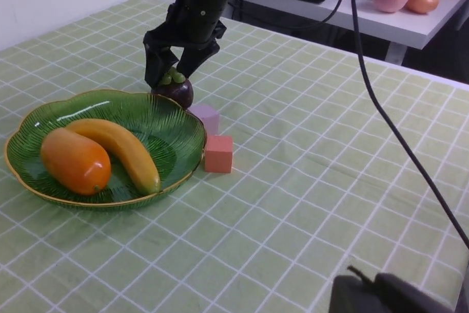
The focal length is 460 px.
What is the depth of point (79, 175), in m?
0.527
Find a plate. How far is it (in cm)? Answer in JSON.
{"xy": [168, 129], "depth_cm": 64.3}
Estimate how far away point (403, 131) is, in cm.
67.5
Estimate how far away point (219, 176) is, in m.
0.595
